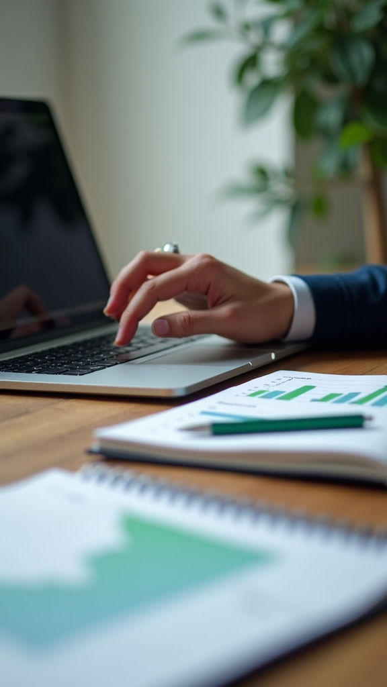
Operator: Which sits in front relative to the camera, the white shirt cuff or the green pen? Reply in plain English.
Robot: Of the white shirt cuff and the green pen, the shallower in depth is the green pen.
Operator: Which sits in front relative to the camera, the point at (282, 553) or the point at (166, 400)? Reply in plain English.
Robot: Of the point at (282, 553) and the point at (166, 400), the shallower in depth is the point at (282, 553).
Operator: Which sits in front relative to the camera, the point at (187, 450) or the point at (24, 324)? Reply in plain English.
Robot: Of the point at (187, 450) and the point at (24, 324), the shallower in depth is the point at (187, 450).
